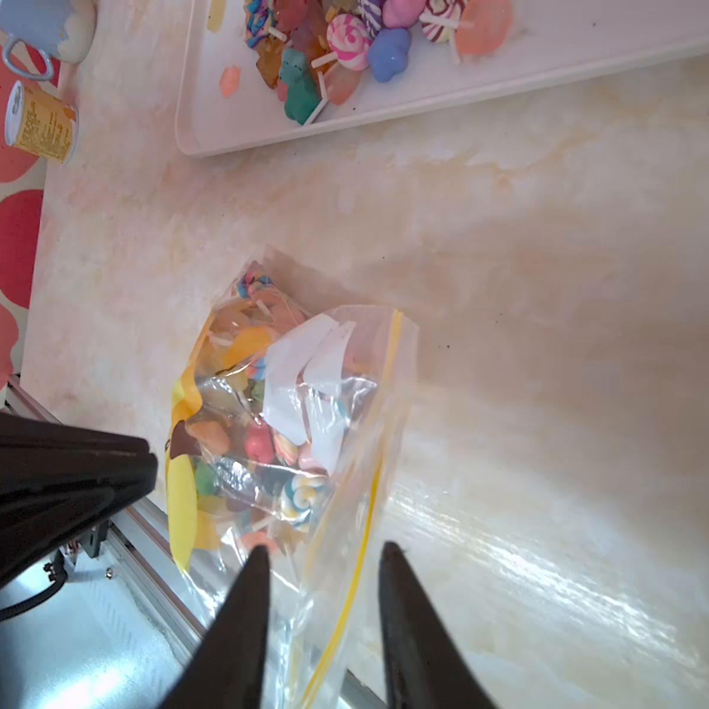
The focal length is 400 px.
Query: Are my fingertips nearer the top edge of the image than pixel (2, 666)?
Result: Yes.
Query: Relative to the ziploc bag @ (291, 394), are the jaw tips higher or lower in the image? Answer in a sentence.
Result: In the image, the jaw tips appear lower than the ziploc bag @ (291, 394).
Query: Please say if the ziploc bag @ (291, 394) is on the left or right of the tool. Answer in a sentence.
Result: Pretty sure it's left.
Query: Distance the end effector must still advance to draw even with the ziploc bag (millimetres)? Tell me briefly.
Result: Roughly 65 millimetres ahead of the tips.
